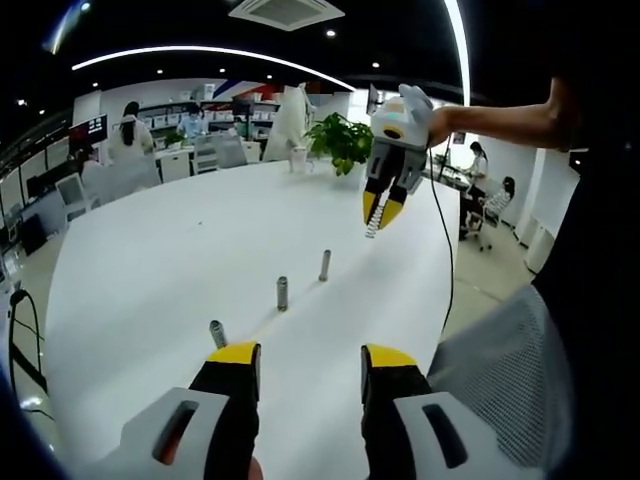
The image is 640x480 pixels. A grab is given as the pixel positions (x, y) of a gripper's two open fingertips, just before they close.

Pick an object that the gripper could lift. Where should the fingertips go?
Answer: [[270, 295], [295, 295]]

